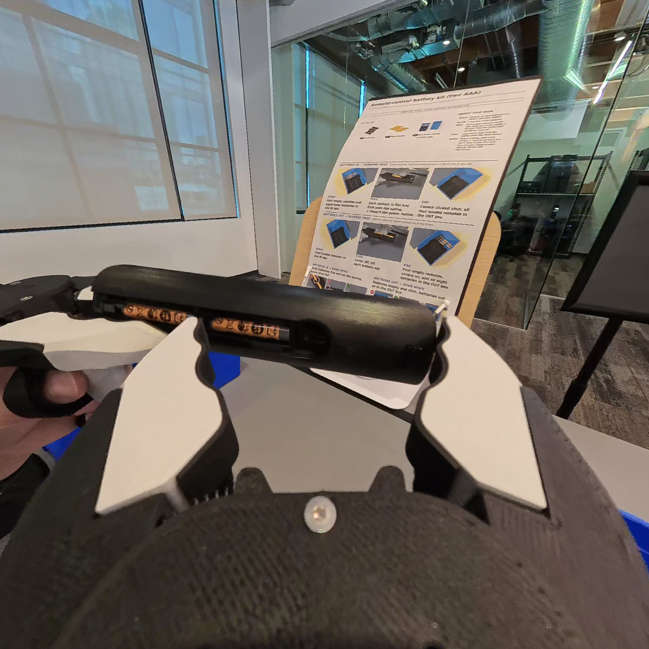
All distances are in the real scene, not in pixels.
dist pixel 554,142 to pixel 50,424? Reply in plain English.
Taking depth into account, pixel 554,142 and pixel 50,424 are 660 cm apart.
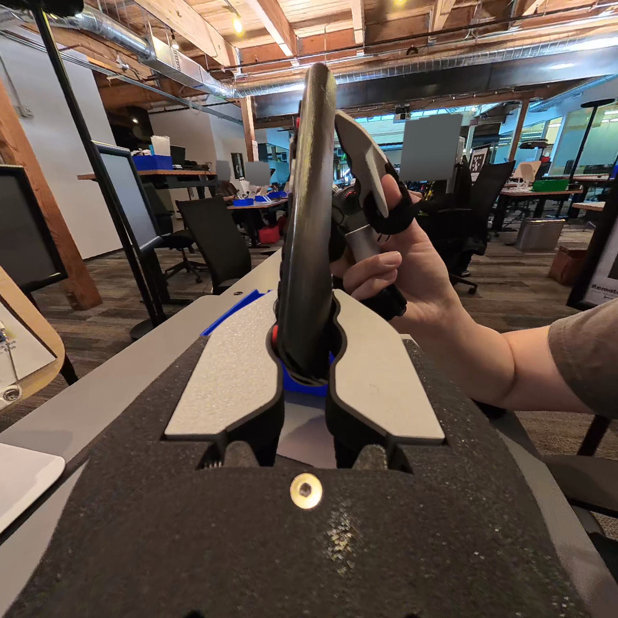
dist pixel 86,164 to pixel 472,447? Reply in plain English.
Taking depth into account, pixel 86,164 and pixel 472,447 are 613 cm apart.
